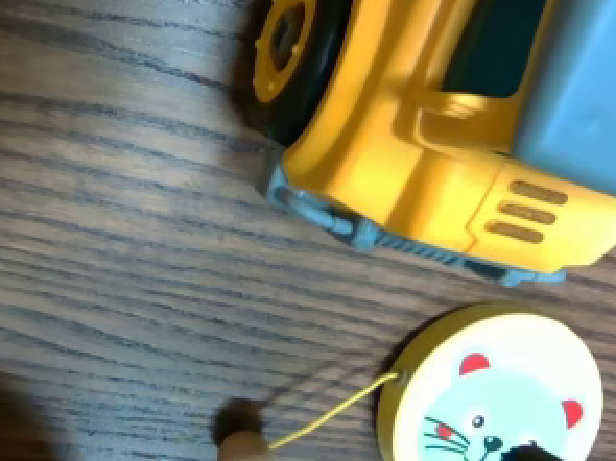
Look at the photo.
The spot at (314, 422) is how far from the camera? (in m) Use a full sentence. The distance between the lens and the spot at (314, 422) is 0.153 m.
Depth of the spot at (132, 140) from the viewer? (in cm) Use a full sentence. The depth of the spot at (132, 140) is 12.3 cm.
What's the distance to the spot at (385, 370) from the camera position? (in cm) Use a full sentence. The camera sees the spot at (385, 370) at a depth of 15.6 cm.
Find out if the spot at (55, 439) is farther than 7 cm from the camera Yep
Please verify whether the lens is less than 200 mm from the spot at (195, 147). Yep
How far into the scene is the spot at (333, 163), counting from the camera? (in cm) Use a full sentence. The distance from the camera to the spot at (333, 163) is 9.8 cm.
